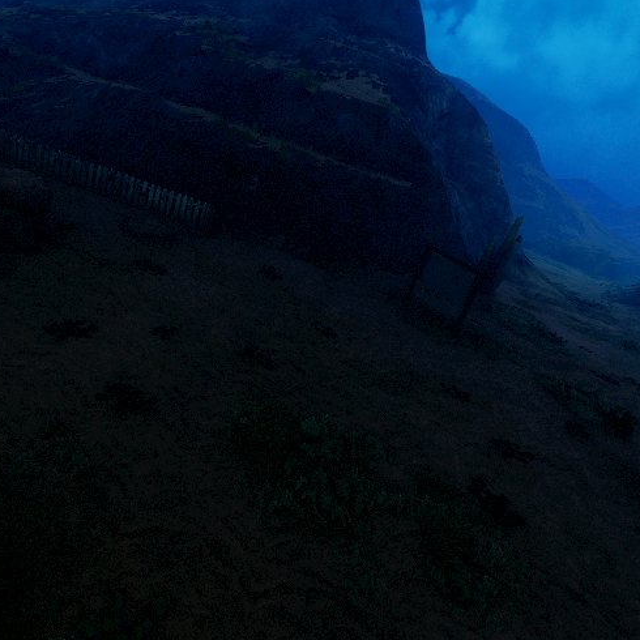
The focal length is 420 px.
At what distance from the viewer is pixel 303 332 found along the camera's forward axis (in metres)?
9.82

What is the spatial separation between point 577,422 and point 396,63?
27.6 m

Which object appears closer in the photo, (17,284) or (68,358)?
(68,358)

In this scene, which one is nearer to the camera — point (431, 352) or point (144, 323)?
point (144, 323)

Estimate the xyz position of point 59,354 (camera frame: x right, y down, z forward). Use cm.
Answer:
(-388, 51, 600)

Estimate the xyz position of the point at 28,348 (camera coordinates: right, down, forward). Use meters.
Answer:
(-4.26, 0.41, 5.86)

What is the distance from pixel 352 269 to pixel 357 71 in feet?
55.0

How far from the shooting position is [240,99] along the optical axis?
69.4 ft

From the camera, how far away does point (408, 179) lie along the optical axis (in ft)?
68.1

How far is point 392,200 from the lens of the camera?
19085 millimetres

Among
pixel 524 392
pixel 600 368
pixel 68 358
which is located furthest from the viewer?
pixel 600 368

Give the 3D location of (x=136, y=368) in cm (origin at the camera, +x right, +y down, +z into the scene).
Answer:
(-285, 75, 634)

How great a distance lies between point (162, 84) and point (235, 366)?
70.6 feet

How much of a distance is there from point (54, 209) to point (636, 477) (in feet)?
51.9

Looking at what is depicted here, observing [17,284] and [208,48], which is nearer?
[17,284]

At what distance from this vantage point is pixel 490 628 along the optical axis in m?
4.52

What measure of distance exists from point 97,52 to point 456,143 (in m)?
27.9

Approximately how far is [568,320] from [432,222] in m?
10.0

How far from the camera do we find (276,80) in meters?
21.2

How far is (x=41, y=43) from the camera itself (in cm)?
2389

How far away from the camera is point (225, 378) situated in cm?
701

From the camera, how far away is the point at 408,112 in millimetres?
25589

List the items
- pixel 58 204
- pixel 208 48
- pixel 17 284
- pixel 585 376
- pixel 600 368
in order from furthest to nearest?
pixel 208 48, pixel 600 368, pixel 585 376, pixel 58 204, pixel 17 284
